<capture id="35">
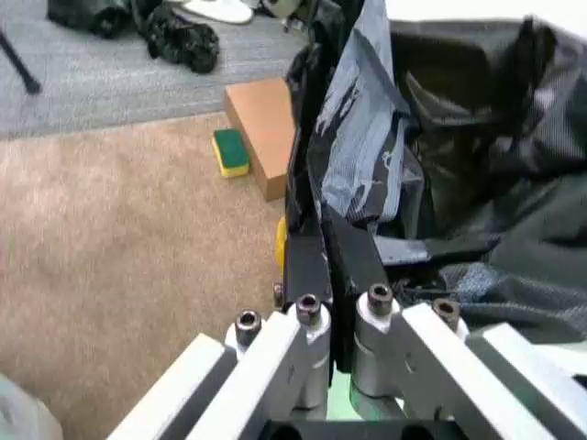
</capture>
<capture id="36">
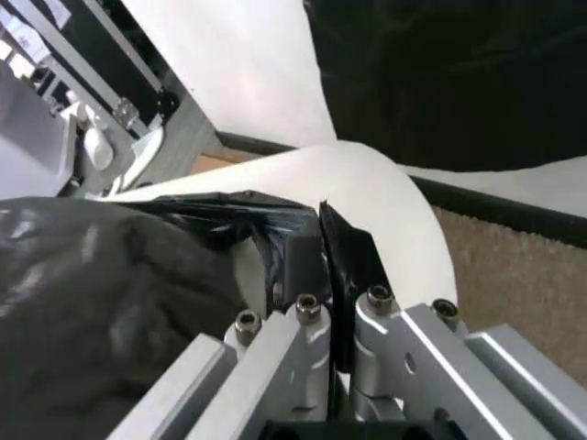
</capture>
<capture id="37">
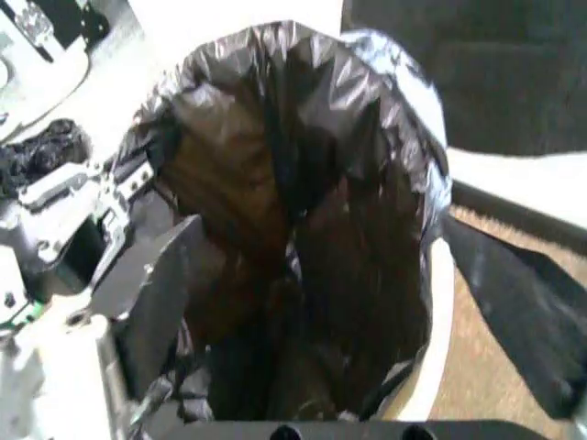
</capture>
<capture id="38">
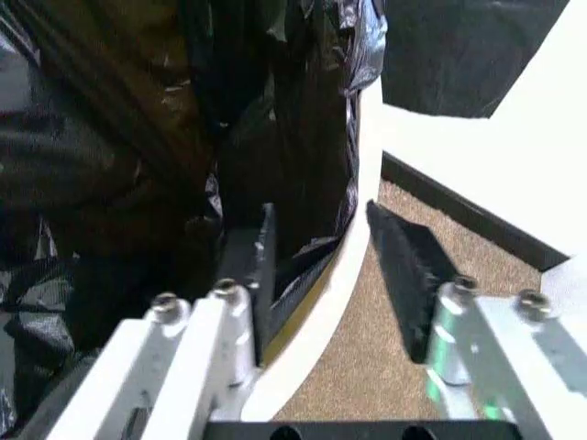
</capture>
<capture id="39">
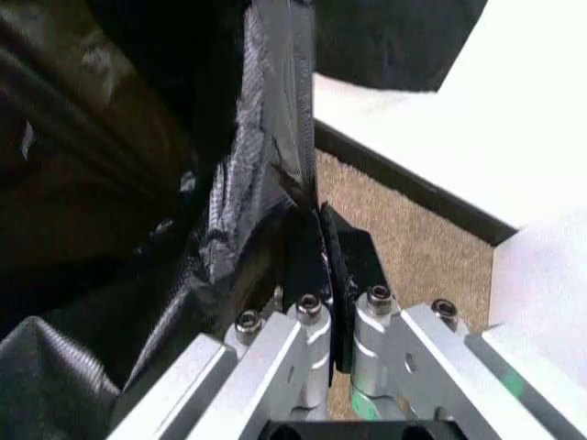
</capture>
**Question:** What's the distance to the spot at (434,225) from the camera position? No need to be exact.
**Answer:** 580 millimeters

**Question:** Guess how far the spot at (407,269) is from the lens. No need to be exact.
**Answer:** 553 millimeters

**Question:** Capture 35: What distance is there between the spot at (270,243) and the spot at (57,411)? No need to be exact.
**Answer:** 400 millimeters

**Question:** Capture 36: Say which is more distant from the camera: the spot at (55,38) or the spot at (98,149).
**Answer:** The spot at (98,149)

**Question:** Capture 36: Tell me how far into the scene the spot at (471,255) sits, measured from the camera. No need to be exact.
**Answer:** 516 millimeters

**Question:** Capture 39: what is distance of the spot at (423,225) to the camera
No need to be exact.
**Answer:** 580 millimeters

